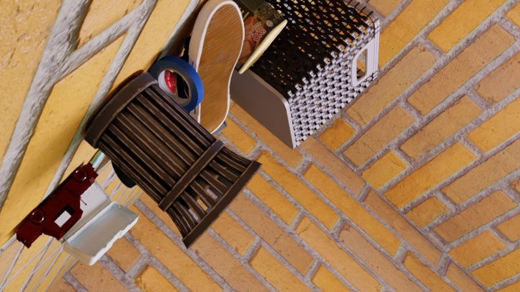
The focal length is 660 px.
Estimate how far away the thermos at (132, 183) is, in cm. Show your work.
Opposite edges: (112, 168), (225, 127)
Actual size across the view ≈ 24.9 cm
Apparent size = √((225 - 112)² + (168 - 127)²) = 120 px
Depth = focal length × actual size / apparent size = 660 × 24.9 / 120 = 136.9 cm
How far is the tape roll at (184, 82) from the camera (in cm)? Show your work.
Opposite edges: (157, 60), (200, 103)
Actual size across the view ≈ 9.6 cm
Apparent size = √((200 - 157)² + (103 - 60)²) = 61 px
Depth = focal length × actual size / apparent size = 660 × 9.6 / 61 = 103.9 cm
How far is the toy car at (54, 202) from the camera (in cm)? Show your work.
Opposite edges: (97, 173), (24, 246)
Actual size across the view ≈ 17.9 cm
Apparent size = √((97 - 24)² + (246 - 173)²) = 103 px
Depth = focal length × actual size / apparent size = 660 × 17.9 / 103 = 114.7 cm
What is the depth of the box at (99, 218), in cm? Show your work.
Opposite edges: (114, 201), (72, 255)
Actual size across the view ≈ 13.3 cm
Apparent size = √((114 - 72)² + (255 - 201)²) = 68 px
Depth = focal length × actual size / apparent size = 660 × 13.3 / 68 = 129.1 cm
